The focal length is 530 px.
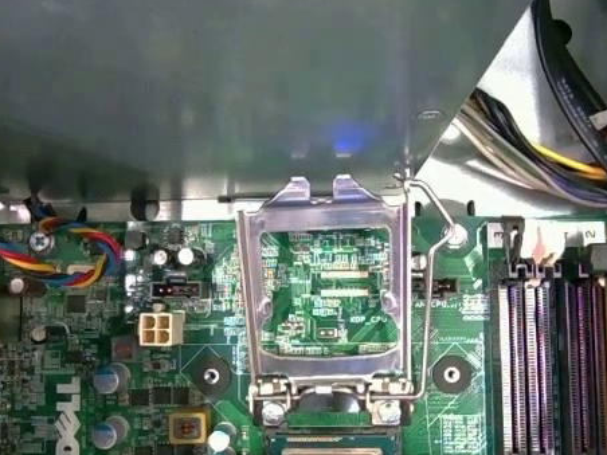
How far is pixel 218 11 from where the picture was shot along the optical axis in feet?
0.221

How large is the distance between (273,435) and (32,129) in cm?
10.7

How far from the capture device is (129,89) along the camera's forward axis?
9.1cm

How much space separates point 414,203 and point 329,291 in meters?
0.042

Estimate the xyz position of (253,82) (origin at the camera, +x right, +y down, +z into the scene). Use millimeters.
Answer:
(-8, -23, 88)

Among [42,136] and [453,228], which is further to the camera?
[453,228]

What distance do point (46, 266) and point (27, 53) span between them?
10.8 centimetres

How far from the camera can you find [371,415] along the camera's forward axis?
15.9cm

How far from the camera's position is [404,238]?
145 millimetres

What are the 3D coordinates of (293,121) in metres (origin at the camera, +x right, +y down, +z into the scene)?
(-0.002, -0.021, 0.107)

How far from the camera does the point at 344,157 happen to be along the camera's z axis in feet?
0.438

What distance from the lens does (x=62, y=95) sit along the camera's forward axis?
93 millimetres

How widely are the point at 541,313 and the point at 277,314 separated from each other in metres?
0.082

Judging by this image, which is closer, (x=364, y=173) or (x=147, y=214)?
(x=364, y=173)

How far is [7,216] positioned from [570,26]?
0.202 meters

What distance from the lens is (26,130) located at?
0.110 m

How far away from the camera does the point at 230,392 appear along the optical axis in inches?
6.45

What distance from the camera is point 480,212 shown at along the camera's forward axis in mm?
178

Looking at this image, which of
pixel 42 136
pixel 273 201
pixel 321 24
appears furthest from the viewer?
pixel 273 201

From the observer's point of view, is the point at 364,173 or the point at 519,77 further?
the point at 519,77

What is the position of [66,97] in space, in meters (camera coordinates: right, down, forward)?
(-0.041, -0.022, 0.094)

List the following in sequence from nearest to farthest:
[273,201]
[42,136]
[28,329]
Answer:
[42,136] < [273,201] < [28,329]

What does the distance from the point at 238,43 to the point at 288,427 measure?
122 millimetres
